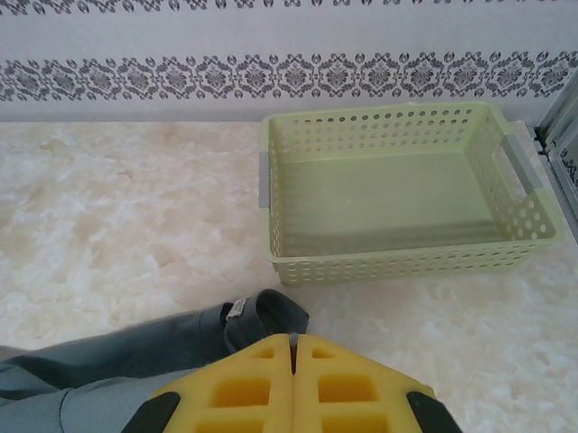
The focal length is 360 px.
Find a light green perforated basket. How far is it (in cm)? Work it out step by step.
Position in the image: (406, 262)
Edge pixels: (259, 203), (540, 177)
Apparent span = sqrt((540 - 259)**2 + (203 - 177)**2) = 282 px
Physical span ~ 30.0 cm
Distance = focal length * physical span / apparent span = 360 * 30.0 / 282 = 38.3 cm
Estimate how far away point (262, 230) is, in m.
0.357
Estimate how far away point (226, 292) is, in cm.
41.0
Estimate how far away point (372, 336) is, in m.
0.373
